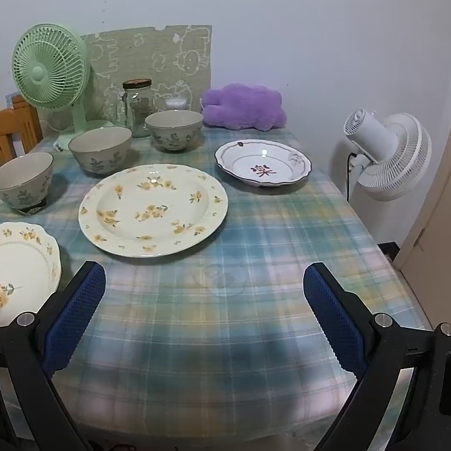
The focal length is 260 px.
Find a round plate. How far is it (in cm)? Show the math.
Pixel: (153, 210)
Edge pixels: (78, 219), (228, 201)
Span in pixels = sqrt((228 - 78)^2 + (219 - 201)^2) = 151 px
Real span: about 20.0 cm
Distance from the camera = focal length * real span / span in pixels = 260 * 20.0 / 151 = 34.4 cm
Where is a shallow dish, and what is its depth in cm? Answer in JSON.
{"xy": [263, 167], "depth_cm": 47.8}
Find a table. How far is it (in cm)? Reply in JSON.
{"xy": [248, 283], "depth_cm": 27.0}
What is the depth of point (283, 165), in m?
0.485
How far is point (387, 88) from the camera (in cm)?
67.7
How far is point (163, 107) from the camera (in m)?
0.715
